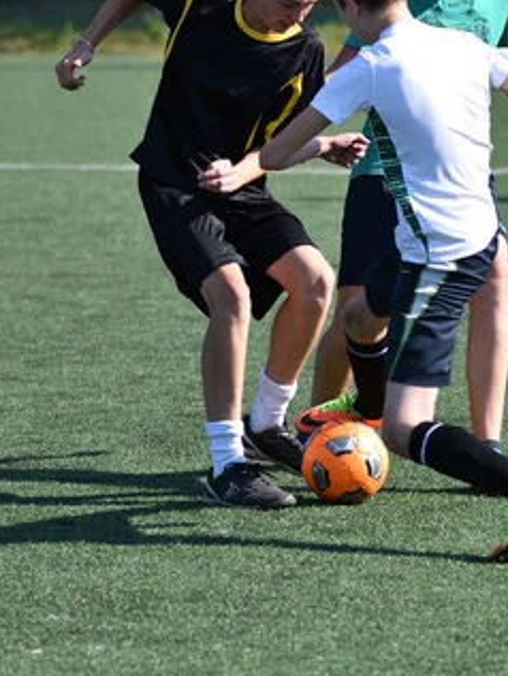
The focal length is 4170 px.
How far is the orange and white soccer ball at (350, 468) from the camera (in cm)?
1178.9
